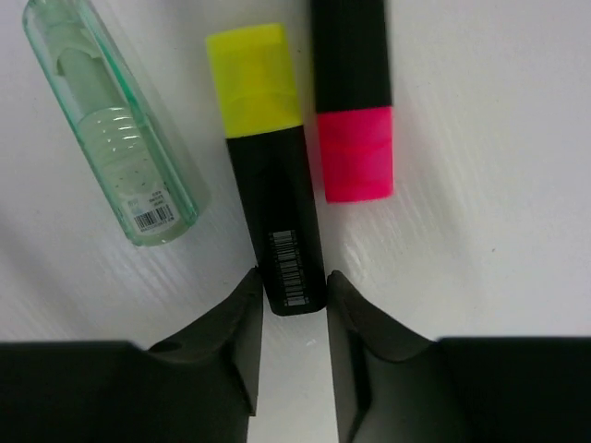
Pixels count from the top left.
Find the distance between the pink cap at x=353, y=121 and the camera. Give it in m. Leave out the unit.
0.121
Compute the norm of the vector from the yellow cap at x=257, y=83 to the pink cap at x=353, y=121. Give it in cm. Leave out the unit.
3.4
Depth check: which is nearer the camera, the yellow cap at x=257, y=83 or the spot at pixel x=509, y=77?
yellow cap at x=257, y=83
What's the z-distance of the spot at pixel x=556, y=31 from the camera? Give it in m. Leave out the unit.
0.130
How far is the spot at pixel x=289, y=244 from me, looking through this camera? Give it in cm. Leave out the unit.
13.1
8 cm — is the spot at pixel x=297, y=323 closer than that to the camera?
no
